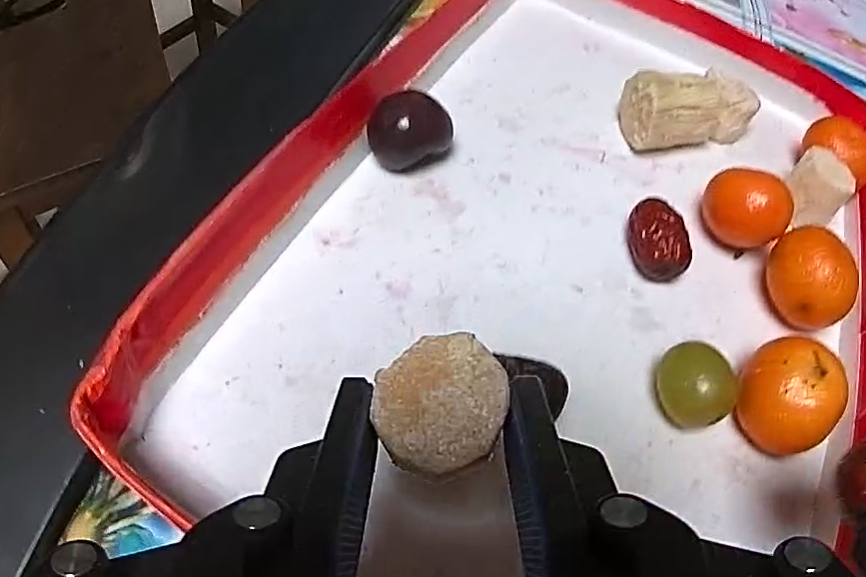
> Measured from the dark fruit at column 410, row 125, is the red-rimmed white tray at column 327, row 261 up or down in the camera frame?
Down
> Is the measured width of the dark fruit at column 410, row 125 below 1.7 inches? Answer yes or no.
Yes
